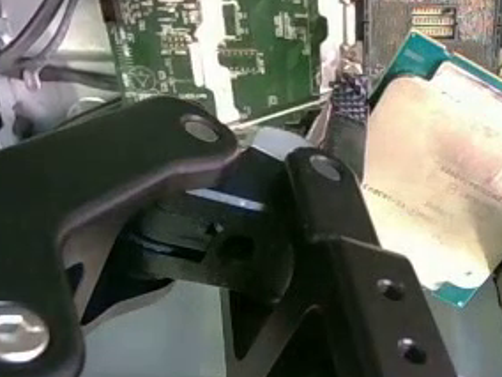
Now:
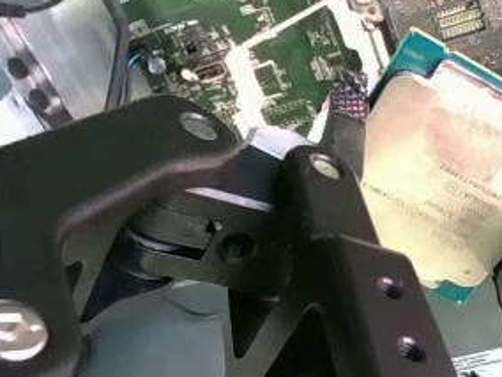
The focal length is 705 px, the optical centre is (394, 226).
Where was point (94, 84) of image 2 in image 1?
out of view
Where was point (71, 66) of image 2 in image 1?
out of view
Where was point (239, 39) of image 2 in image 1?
out of view
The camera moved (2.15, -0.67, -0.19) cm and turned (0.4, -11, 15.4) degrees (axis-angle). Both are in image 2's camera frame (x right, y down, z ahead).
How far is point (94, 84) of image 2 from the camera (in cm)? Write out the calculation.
In image 1: out of view, so can't triangulate
Depth by eye ~ 33.4 cm
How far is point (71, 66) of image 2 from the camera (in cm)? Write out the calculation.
In image 1: out of view, so can't triangulate
Depth by eye ~ 32.9 cm
